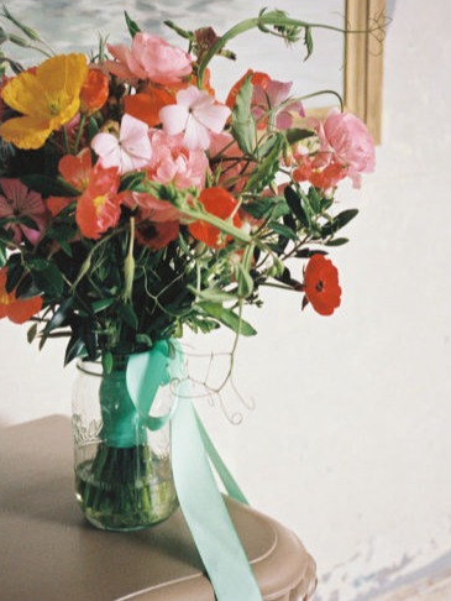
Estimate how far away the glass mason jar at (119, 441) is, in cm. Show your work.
Opposite edges: (99, 363), (118, 531)
Physical size ≈ 17.6 cm
Size in the image = √((118 − 99)² + (531 − 363)²) = 169 px
Focal length ≈ 940 px
Distance = focal length × physical size ÷ size in the image = 940 × 17.6 ÷ 169 = 97.9 cm
